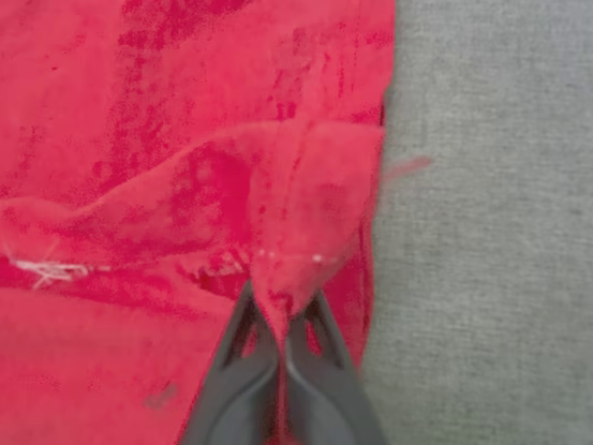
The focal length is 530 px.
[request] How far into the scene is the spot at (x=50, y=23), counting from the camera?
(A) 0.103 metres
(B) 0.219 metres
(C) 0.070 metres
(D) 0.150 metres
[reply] (B) 0.219 metres
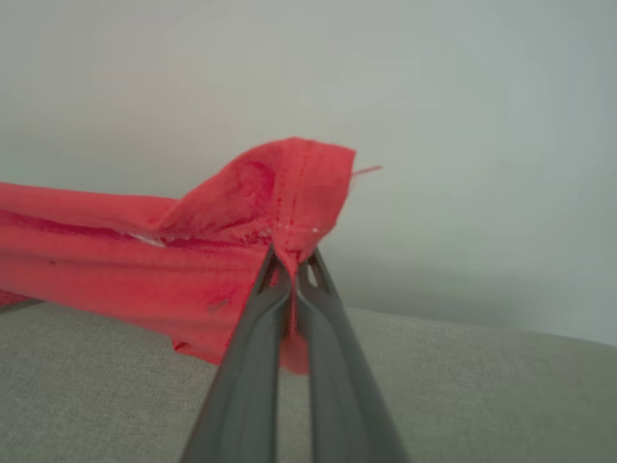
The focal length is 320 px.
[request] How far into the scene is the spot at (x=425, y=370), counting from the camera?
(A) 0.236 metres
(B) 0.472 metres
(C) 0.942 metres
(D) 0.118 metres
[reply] (A) 0.236 metres
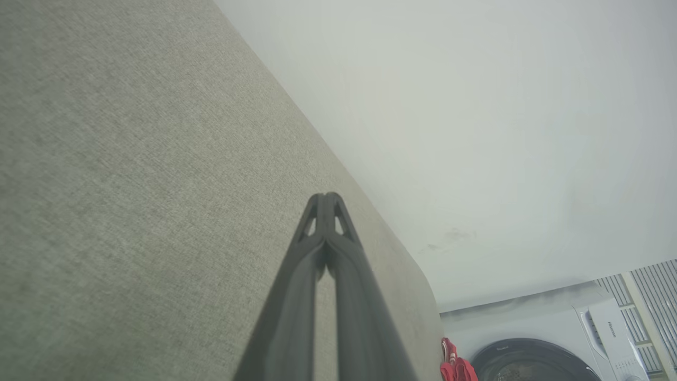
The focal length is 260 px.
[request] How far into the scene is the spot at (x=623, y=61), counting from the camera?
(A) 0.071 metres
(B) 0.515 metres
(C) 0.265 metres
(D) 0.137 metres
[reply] (B) 0.515 metres
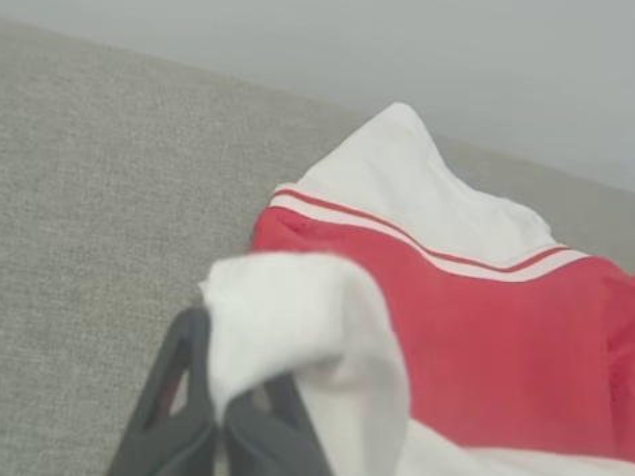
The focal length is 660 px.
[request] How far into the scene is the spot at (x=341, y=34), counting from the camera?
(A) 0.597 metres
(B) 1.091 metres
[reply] (A) 0.597 metres
